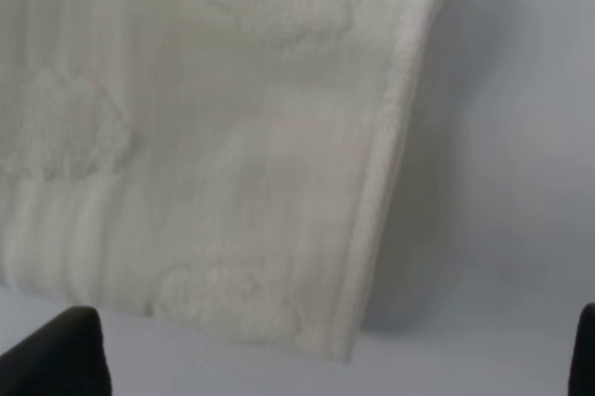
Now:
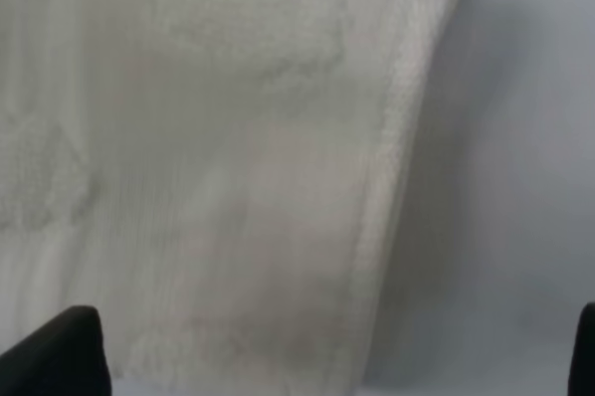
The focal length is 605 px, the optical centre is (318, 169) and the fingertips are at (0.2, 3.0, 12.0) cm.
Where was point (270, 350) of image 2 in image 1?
[283, 287]
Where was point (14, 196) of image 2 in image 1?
[63, 149]
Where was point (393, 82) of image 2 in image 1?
[395, 47]
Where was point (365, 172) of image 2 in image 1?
[369, 130]
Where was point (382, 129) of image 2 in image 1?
[384, 91]
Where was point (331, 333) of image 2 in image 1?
[337, 270]
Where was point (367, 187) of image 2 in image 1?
[371, 143]
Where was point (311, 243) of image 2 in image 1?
[321, 191]
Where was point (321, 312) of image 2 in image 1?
[329, 252]
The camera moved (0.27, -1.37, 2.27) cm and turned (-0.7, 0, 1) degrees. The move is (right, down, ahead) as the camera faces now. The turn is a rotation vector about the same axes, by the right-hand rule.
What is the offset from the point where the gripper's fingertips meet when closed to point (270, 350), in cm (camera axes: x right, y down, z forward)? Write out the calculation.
Match in image 1: (283, 287)
Lens distortion: small
With the camera's turn undone = (283, 287) rotated by (0.7, 0, -1) degrees = (285, 280)
Parallax in y = 280 - 350 = -70 px
Pixels from centre = 280 - 169 = 111 px
Depth = (focal length × move down - pixels from centre × move ahead) / parallax = (605 × (-1.37) - 111 × 2.27) / (-70) = (-828.85 - 251.97) / (-70) = -1080.82 / (-70) = 15.4 cm
Right of the camera = (x - centre x) × depth / focal length = (270 - 318) × 15.4 / 605 = -1.2 cm
Down from the camera = (y - centre y) × depth / focal length = (350 - 169) × 15.4 / 605 = 4.6 cm
Offset = (right, down, depth) - fingertips = (-1.2, 4.6, 15.4) - (0.2, 3.0, 12.0) = (-1.4, 1.6, 3.4) cm
Between the fingers? no
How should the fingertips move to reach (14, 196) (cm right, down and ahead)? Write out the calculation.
Match in image 1: (63, 149)
Lens distortion: small
With the camera's turn undone = (63, 149) rotated by (0.7, 0, -1) degrees = (63, 146)
Parallax in y = 146 - 196 = -50 px
Pixels from centre = 146 - 169 = -23 px
Depth = (focal length × move down - pixels from centre × move ahead) / parallax = (605 × (-1.37) - (-23) × 2.27) / (-50) = (-828.85 - (-52.21)) / (-50) = -776.64 / (-50) = 15.5 cm
Right of the camera = (x - centre x) × depth / focal length = (14 - 318) × 15.5 / 605 = -7.8 cm
Down from the camera = (y - centre y) × depth / focal length = (196 - 169) × 15.5 / 605 = 0.7 cm
Offset = (right, down, depth) - fingertips = (-7.8, 0.7, 15.5) - (0.2, 3.0, 12.0) = (-8.0, -2.3, 3.5) cm
Between the fingers? no
